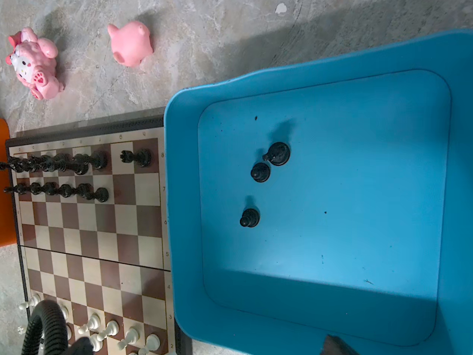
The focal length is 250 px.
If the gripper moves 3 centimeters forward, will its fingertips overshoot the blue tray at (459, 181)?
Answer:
No.
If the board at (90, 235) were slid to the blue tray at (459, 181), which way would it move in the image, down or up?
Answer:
Up.
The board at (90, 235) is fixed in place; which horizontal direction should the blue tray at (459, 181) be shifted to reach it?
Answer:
Left.
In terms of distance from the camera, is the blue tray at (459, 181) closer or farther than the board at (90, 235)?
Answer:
Closer.
